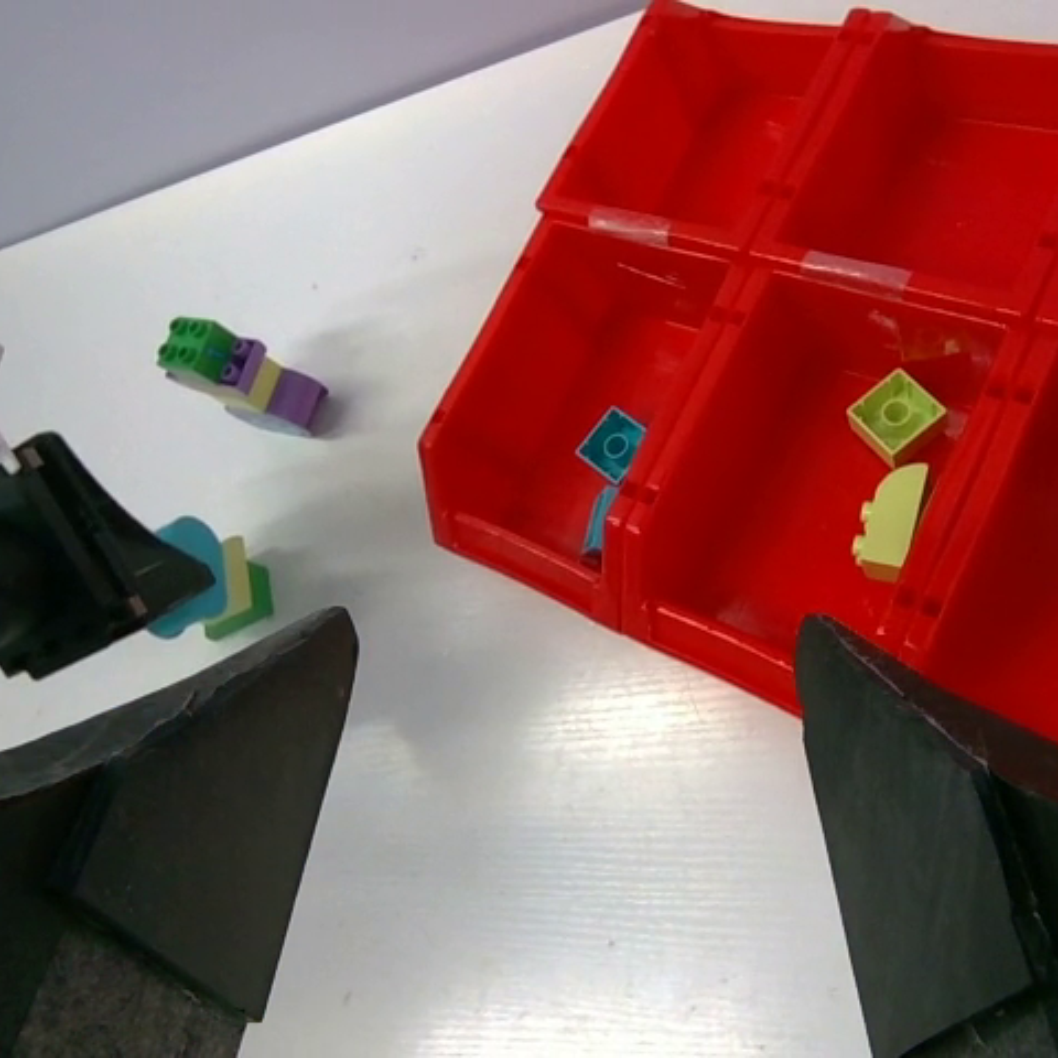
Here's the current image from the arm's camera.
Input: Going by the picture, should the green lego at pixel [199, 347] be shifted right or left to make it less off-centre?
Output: right
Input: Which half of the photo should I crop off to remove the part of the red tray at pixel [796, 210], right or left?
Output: right
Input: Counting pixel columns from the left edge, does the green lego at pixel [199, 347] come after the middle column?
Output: no
